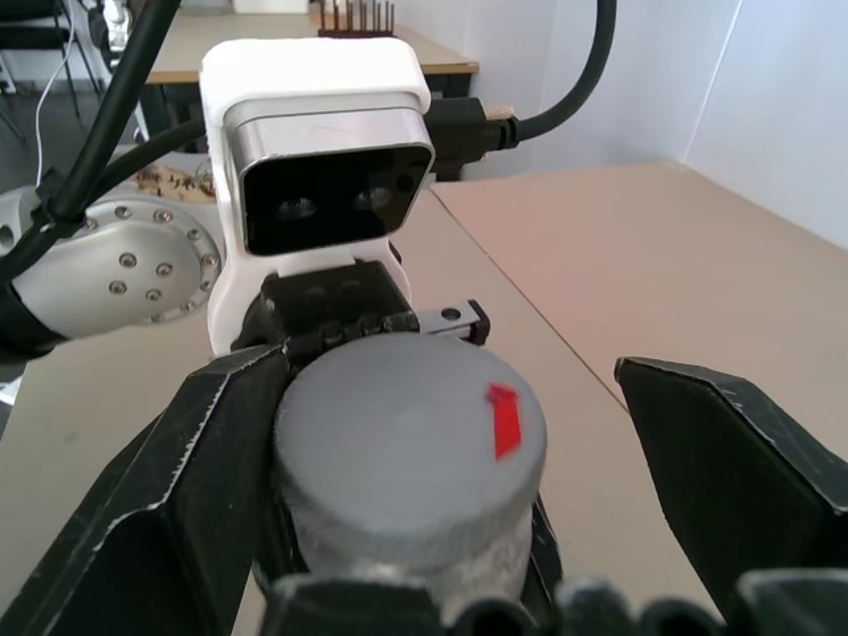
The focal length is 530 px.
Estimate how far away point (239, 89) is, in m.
0.09
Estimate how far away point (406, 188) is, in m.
0.12
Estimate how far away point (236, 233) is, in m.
0.13
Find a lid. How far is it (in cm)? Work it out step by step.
Position in the image: (406, 431)
Opposite edges: (274, 449), (543, 449)
Size in pixels = 543 − 274 = 269 px
Real size ≈ 4.2 cm
Distance = focal length × real size ÷ size in pixels = 530 × 4.2 ÷ 269 = 8.3 cm
